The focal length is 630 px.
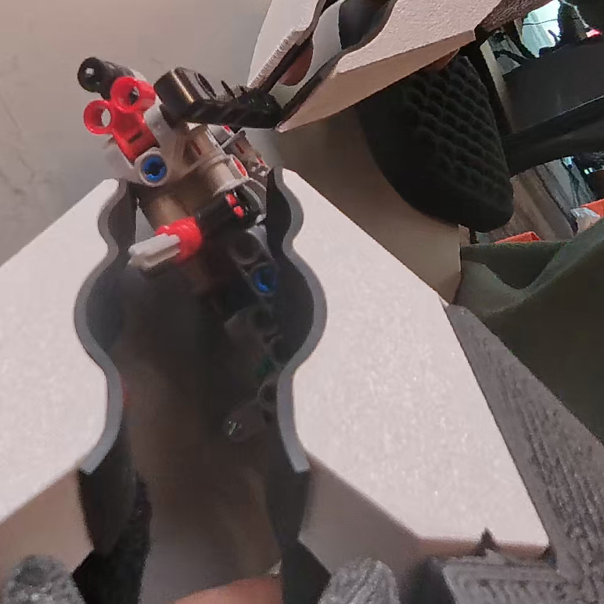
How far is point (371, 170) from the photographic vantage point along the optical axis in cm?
31.1

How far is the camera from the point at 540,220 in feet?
11.237

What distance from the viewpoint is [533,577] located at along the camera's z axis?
0.223ft

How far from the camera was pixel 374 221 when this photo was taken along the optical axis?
299 millimetres

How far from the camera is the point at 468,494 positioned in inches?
2.92

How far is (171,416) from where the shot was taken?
0.166m

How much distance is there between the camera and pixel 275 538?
0.616 feet

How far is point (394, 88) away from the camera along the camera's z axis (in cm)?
32.1
